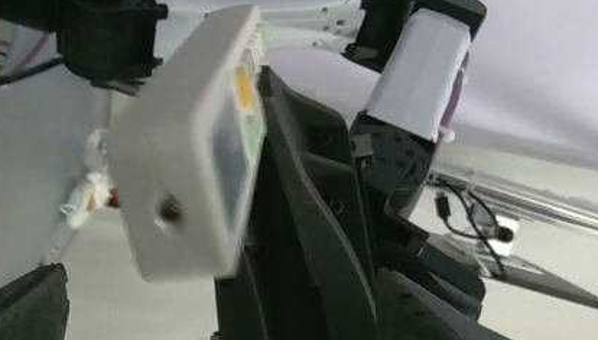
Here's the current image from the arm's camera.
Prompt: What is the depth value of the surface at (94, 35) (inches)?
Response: It's 18 in away.

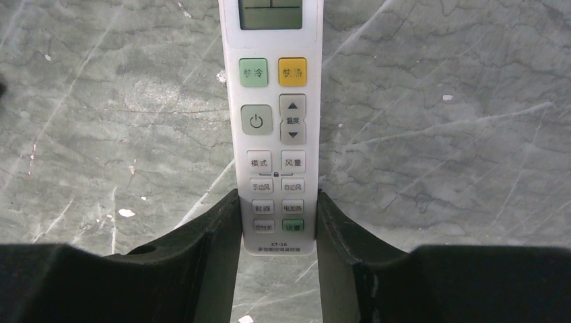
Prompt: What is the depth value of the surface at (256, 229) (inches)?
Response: It's 5 in away.

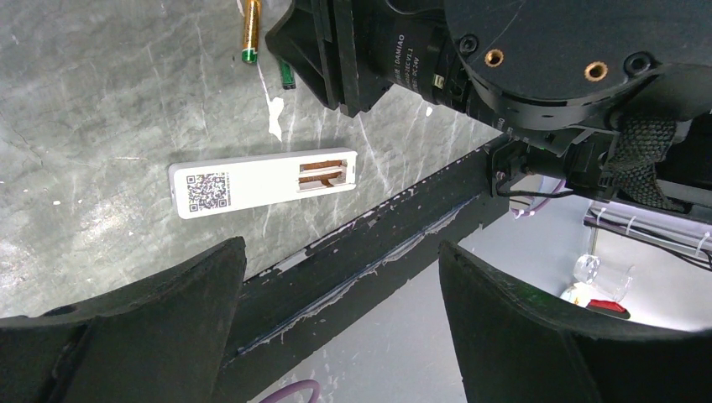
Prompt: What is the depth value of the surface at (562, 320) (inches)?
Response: It's 3 in away.

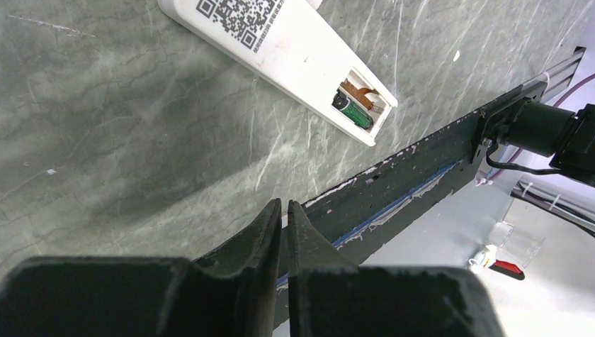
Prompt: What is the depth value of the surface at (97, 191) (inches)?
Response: It's 5 in away.

